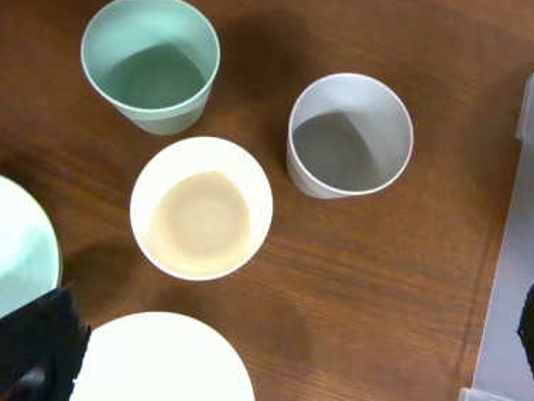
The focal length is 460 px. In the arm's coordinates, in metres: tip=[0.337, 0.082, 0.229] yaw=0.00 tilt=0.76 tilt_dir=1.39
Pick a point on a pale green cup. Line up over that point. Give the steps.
Pale green cup: pixel (151, 40)
Where the gripper would land: (245, 291)
Error right in the picture ≈ -0.074 m
Error up in the picture ≈ 0.164 m
Picture right, in the arm's axes = (cos(yaw), sin(yaw)) = (cos(0.00), sin(0.00)) = (1.000, 0.000)
Picture up, in the arm's axes = (-sin(yaw), cos(yaw)) = (0.000, 1.000)
Move = error right × picture right + error up × picture up = -0.074 × (1.000, 0.000) + 0.164 × (0.000, 1.000) = (-0.074, 0.164) m
New position = tip + move = (0.337, 0.082) + (-0.074, 0.164) = (0.263, 0.246) m
Distance to move = √((-0.074)² + 0.164²) = 0.180 m
Lined up before moving (within 0.02 m)? 0.180 ≥ 0.02, so no
